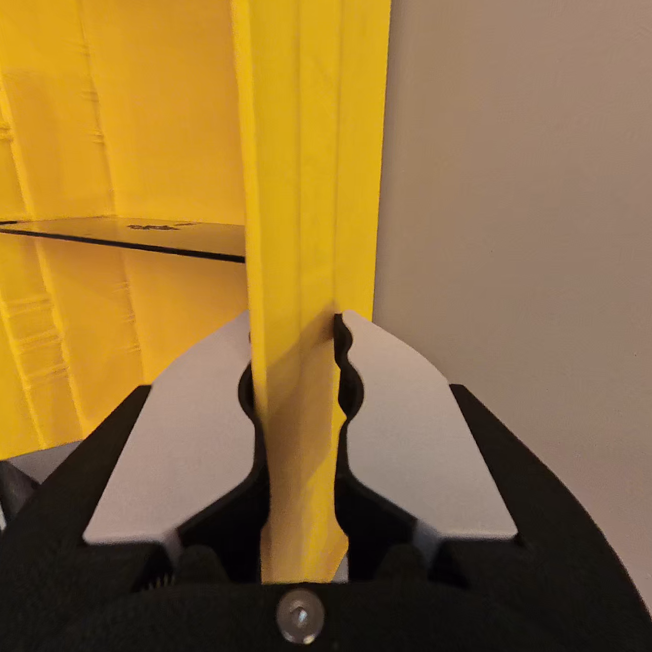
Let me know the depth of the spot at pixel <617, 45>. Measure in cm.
12.9 centimetres.
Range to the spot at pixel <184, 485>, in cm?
6.9 centimetres.
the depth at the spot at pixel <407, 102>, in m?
0.161 metres.
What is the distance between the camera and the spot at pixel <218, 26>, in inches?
6.9 inches.
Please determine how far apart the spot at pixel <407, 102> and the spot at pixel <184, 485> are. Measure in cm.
15.9 centimetres.
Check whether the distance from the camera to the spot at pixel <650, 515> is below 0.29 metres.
Yep.
